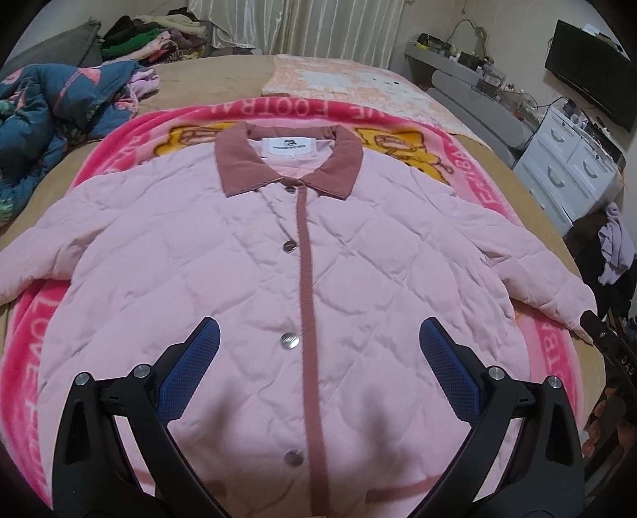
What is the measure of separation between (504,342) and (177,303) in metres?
0.34

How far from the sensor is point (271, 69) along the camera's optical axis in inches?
32.92

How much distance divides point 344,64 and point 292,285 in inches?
55.87

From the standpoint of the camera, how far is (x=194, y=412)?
0.14m

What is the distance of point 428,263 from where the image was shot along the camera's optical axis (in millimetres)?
259

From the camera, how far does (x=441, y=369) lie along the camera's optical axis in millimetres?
82

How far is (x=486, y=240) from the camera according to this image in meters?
0.28

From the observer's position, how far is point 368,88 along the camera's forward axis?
0.78 metres

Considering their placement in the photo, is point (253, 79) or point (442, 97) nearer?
point (253, 79)

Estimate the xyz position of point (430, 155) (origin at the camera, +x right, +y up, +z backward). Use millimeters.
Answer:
(245, 213, -465)

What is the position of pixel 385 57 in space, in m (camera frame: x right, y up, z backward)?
(0.704, 2.067, -1.901)

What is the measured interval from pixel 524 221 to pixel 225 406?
624 millimetres

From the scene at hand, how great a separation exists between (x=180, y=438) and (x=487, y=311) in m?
0.32

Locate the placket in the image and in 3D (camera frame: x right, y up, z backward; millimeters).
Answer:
(305, 279), at (-13, -24, -233)

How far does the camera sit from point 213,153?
324 mm

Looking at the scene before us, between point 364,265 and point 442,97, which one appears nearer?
point 364,265

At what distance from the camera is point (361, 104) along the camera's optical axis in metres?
0.62

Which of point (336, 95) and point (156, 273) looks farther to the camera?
point (336, 95)

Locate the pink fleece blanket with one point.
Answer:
[36,330]
